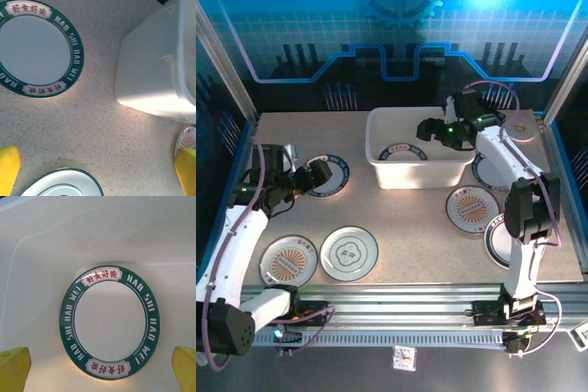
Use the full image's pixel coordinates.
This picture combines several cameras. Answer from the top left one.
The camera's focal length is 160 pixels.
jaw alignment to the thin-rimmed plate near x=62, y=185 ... 6.1 centimetres left and 19.6 centimetres down
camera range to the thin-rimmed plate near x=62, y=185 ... 28.2 centimetres
